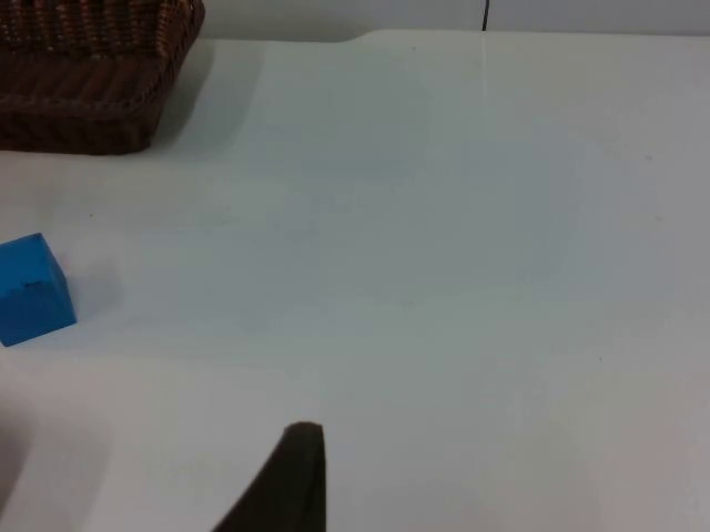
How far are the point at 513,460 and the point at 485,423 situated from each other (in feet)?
0.091

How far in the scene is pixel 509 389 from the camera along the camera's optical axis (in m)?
0.441

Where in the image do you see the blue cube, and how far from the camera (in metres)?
[32, 290], 0.446 metres

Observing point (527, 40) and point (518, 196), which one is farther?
point (527, 40)

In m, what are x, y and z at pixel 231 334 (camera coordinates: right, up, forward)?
(-0.086, -0.034, 0.474)

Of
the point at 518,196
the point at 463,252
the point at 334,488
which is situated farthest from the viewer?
the point at 518,196

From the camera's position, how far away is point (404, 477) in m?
0.403

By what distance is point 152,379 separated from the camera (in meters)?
0.451

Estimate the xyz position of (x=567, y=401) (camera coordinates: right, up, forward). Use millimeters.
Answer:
(136, -75, 434)

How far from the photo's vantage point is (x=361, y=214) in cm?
54.8

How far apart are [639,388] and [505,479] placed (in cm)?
11.3

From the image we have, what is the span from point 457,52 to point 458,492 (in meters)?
0.473

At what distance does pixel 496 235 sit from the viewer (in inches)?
20.89

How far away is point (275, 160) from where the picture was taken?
594 millimetres

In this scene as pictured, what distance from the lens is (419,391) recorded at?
44.1cm

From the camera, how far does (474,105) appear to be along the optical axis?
0.640m

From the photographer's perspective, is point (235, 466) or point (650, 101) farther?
point (650, 101)

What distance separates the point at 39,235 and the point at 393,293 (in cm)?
25.1
